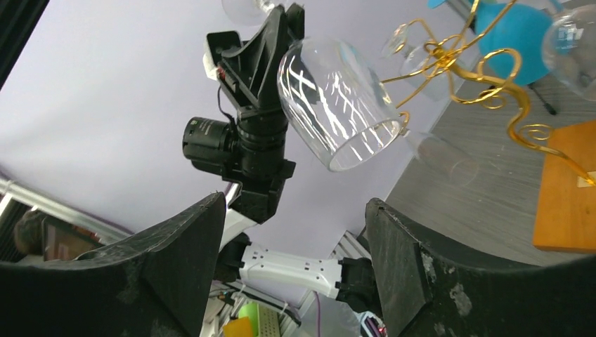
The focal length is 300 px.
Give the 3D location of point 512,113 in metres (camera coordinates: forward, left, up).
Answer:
(0.626, -0.443, 0.117)

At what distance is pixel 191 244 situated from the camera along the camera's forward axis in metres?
0.107

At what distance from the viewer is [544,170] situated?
48.8 cm

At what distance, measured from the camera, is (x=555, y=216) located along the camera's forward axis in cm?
43.9

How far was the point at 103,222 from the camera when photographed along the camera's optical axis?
2.432ft

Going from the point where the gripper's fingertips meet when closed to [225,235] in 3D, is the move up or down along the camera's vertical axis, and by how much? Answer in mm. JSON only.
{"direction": "down", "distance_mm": 88}

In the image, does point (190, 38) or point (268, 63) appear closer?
point (268, 63)

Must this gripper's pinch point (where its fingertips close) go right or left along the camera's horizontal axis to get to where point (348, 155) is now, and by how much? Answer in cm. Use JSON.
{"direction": "right", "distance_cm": 3.6}

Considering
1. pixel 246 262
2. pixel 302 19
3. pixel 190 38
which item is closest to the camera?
pixel 302 19

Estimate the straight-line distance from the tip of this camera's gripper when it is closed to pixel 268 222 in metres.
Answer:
0.733

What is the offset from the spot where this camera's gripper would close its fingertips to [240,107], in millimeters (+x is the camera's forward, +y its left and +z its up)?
(155, 56, 79)

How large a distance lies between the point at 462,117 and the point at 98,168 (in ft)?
2.959

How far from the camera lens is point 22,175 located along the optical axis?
2.278 feet

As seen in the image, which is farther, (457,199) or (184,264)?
(457,199)

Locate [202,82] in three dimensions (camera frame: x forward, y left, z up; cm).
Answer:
(74.4, 23.8, 21.4)

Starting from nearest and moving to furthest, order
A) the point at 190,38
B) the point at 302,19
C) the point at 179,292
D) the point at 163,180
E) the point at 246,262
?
1. the point at 179,292
2. the point at 302,19
3. the point at 246,262
4. the point at 190,38
5. the point at 163,180

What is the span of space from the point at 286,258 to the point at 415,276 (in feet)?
1.747

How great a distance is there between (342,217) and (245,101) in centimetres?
68.0

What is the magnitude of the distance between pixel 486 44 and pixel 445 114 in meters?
0.458

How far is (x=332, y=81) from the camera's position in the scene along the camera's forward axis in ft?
0.639

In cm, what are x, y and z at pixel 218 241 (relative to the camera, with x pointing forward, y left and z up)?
(14.3, 3.8, -3.4)

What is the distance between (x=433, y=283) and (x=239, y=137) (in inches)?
11.83

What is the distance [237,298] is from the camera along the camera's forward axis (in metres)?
1.029

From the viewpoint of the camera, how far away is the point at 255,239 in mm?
868

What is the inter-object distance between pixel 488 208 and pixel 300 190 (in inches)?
18.34

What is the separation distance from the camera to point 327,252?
0.939 metres

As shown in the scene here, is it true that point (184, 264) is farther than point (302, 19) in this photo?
No
